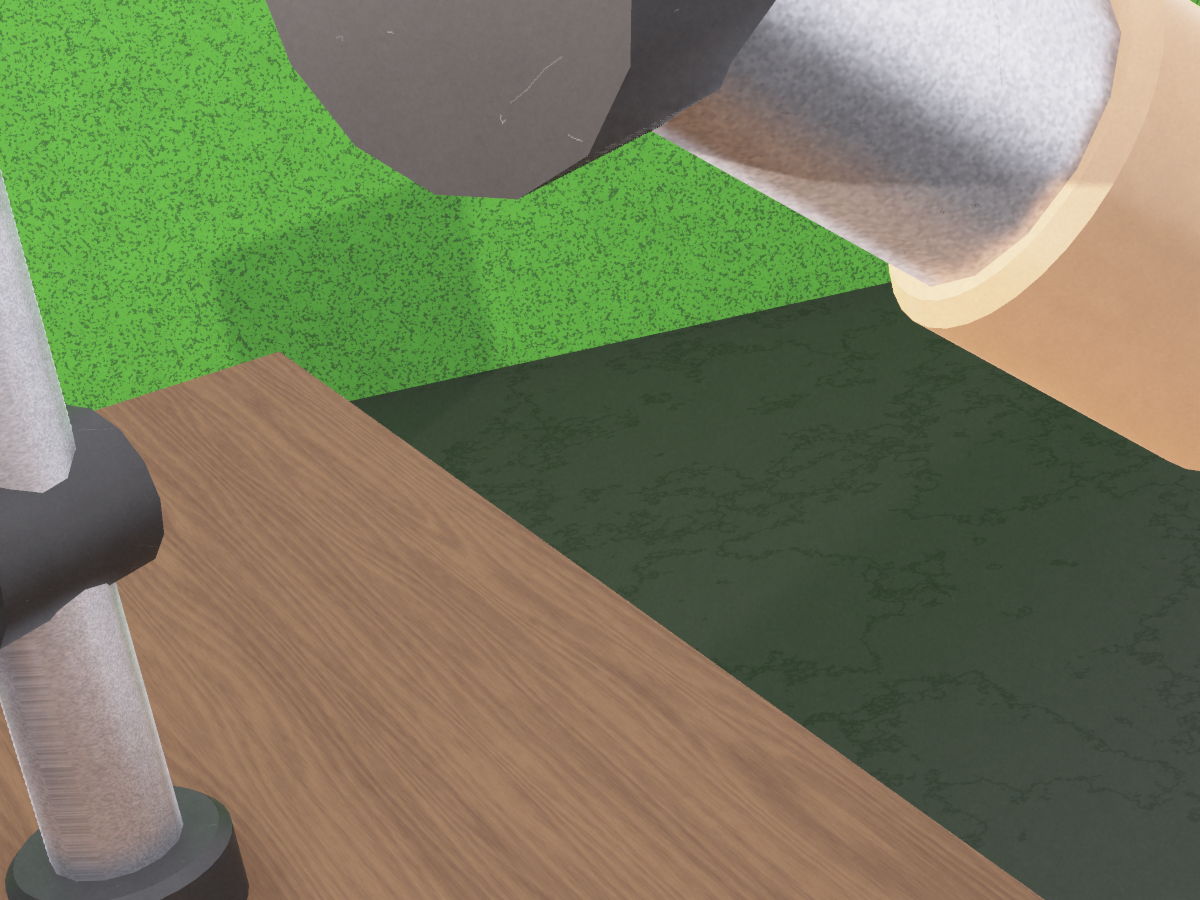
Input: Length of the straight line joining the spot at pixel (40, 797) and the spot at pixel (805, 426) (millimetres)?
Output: 2426 mm
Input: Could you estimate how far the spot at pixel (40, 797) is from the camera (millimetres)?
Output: 767 mm
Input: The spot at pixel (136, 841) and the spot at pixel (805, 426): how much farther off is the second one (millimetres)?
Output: 2365 mm
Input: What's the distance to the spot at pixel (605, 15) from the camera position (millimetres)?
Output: 255 mm
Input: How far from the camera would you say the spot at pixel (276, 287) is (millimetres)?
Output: 3447 mm
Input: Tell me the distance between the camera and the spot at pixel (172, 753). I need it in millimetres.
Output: 923 mm
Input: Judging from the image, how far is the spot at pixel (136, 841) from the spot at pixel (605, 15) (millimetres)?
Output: 575 mm
